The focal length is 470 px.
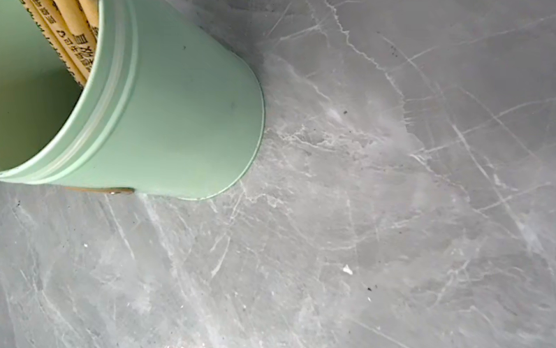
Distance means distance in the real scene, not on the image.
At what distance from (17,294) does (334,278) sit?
258 mm

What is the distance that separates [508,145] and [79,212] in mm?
303

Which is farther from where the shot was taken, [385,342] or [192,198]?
[192,198]

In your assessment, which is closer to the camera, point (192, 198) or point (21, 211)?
point (192, 198)

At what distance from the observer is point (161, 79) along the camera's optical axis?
0.693 ft

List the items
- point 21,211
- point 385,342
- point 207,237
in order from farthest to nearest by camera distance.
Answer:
point 21,211, point 207,237, point 385,342

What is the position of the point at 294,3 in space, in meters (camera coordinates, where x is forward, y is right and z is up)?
(0.322, 0.012, 0.112)

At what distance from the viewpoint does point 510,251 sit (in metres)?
0.262

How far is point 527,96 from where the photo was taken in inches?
10.49

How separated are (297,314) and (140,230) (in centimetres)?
12.8

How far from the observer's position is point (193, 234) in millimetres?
329

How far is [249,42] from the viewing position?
12.99 inches

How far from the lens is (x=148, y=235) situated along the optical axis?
13.41 inches

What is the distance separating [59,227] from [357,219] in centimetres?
23.4

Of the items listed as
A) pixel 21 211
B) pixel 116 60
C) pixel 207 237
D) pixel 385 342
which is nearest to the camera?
pixel 116 60

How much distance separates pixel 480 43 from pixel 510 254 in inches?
4.47

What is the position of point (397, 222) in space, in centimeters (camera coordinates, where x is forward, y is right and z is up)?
(28.3, 7.1, -2.6)

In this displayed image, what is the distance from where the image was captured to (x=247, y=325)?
308mm

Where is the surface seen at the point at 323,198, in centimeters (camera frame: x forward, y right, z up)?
(30.0, 2.9, -1.3)

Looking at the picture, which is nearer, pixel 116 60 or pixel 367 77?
pixel 116 60

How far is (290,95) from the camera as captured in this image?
315mm

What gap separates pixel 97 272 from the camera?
353mm

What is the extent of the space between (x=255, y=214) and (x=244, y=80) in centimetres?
8.3
